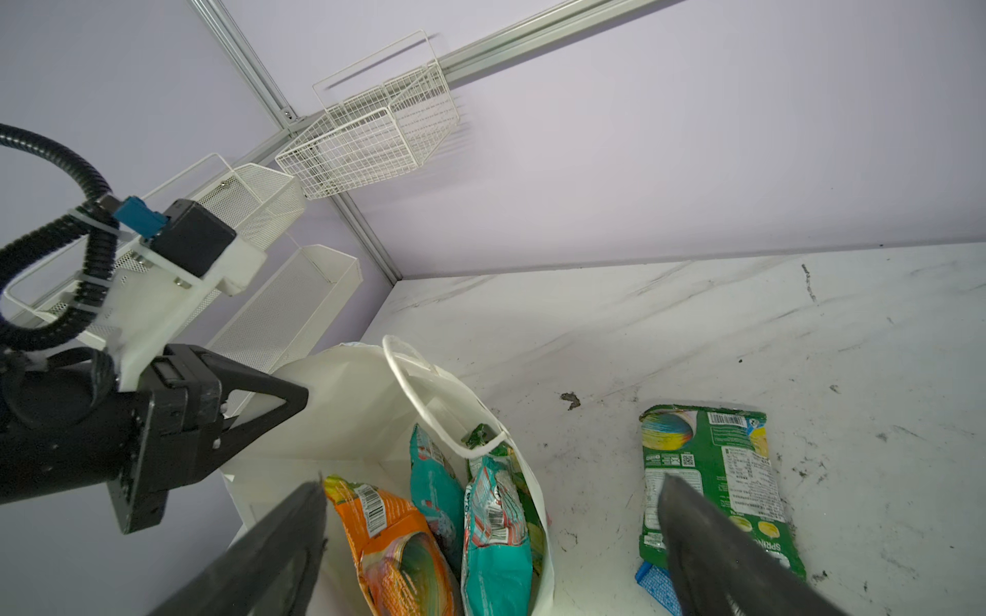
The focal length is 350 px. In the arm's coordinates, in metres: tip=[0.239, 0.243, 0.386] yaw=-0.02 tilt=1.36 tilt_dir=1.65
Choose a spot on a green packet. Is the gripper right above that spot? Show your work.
Green packet: pixel (715, 463)
Spot straight below the gripper: below the image
Error right in the image ≈ 0.115 m
Error up in the image ≈ 0.131 m
Image right, in the arm's axes = (cos(yaw), sin(yaw)) = (cos(-0.02), sin(-0.02)) = (1.000, -0.020)
Image up, in the arm's axes = (-sin(yaw), cos(yaw)) = (0.020, 1.000)
Move = error right × image right + error up × image up = 0.115 × (1.000, -0.020) + 0.131 × (0.020, 1.000) = (0.118, 0.129) m
New position = tip + move = (0.239, 0.243) + (0.118, 0.129) = (0.357, 0.372) m
Distance to move = √(0.118² + 0.129²) = 0.175 m
Lined up (within 0.02 m)? 0.175 ≥ 0.02, so no
